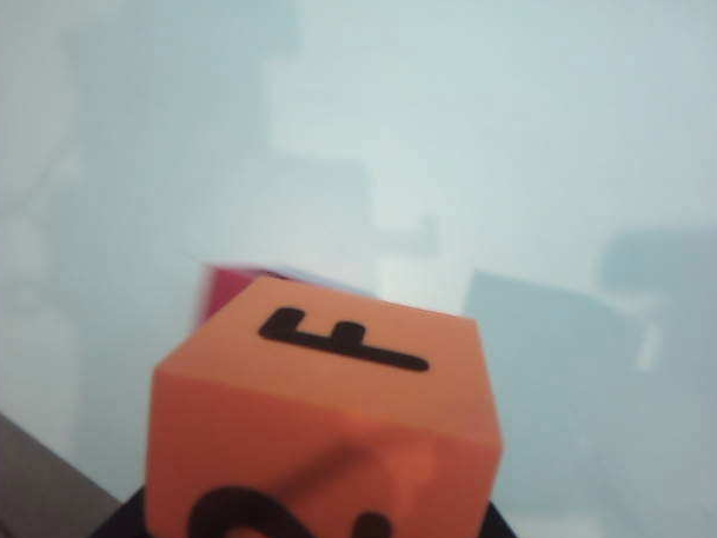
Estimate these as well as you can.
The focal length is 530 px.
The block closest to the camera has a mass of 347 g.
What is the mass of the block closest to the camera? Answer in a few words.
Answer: 347 g
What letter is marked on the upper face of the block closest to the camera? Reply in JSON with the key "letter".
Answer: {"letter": "F"}
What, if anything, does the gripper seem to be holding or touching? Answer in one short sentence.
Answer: The gripper seems to be holding an orange block with black markings.
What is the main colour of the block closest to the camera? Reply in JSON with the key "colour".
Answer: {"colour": "orange"}
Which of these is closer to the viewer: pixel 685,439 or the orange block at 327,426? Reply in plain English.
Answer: The closer one is the orange block at 327,426.
